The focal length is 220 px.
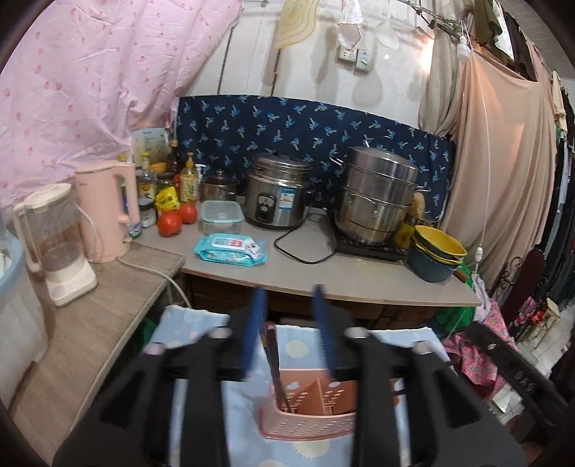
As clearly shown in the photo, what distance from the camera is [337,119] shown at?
898 millimetres

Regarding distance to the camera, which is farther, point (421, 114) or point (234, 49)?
point (421, 114)

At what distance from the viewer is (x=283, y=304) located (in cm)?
69.0

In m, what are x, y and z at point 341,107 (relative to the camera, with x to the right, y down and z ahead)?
(0.243, -0.572, 0.873)

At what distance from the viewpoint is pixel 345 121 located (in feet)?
2.950

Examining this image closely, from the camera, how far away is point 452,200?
2.921ft

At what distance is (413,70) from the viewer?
2.752ft

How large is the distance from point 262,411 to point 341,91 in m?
1.247

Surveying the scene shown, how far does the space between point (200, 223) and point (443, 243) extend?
0.970 metres

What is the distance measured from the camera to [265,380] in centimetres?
32.8

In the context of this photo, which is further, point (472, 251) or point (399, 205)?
point (472, 251)

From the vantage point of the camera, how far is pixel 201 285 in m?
0.695

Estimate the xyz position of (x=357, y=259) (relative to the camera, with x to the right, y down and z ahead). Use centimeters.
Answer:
(24.6, 9.4, 75.0)

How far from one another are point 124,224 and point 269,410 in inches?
21.54

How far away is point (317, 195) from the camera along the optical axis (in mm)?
1101

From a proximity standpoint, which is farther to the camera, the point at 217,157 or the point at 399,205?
the point at 217,157

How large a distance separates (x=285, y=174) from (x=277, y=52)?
726mm

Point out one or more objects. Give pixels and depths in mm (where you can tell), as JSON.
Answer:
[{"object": "dark slim utensil", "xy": [275, 359]}, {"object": "pink perforated utensil holder", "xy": [309, 424]}, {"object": "rice cooker", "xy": [279, 196], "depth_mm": 770}, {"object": "counter", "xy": [341, 273], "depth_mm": 656}]
